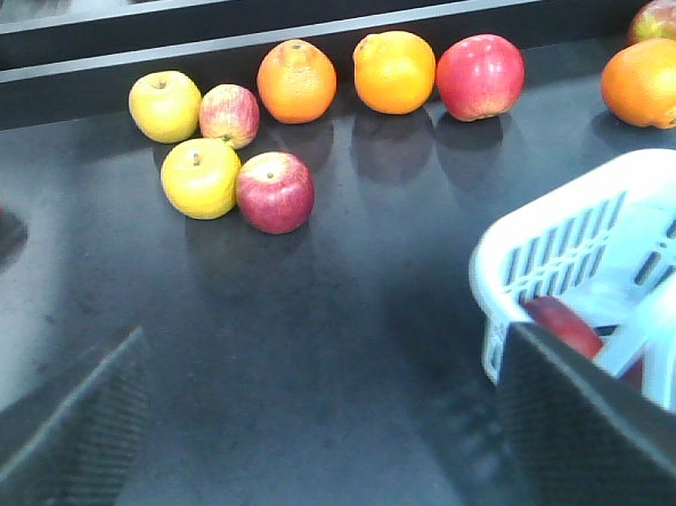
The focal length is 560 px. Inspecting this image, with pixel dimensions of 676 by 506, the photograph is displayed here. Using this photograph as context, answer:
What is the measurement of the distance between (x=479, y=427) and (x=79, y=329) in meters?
0.355

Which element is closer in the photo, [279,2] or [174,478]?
[174,478]

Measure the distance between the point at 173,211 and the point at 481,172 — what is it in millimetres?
331

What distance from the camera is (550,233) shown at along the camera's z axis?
1.341ft

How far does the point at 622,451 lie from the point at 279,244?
19.64 inches

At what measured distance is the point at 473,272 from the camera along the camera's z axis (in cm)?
36.9

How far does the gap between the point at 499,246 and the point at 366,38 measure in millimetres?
349

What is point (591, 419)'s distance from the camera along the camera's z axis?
8.6cm

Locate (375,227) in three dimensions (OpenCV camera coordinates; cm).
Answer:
(3.7, -2.5, 57.2)

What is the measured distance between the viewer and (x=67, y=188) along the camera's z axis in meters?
0.628

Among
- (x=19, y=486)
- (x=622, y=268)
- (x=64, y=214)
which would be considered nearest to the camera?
(x=19, y=486)

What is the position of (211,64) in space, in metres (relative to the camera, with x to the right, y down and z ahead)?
(-0.153, -0.228, 0.674)

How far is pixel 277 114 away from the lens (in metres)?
0.645

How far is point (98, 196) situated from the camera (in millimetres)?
618

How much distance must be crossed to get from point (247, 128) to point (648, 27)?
1.540 feet

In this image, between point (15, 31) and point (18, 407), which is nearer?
point (18, 407)

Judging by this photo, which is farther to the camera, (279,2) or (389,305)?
(279,2)

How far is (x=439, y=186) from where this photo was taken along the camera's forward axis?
1.973ft

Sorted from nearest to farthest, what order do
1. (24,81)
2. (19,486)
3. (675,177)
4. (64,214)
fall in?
(19,486) → (675,177) → (64,214) → (24,81)

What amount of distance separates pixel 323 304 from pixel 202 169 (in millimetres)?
177

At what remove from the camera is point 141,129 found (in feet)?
2.080

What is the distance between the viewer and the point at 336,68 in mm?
708

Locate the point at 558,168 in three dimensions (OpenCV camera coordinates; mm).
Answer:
(232, -90, 606)
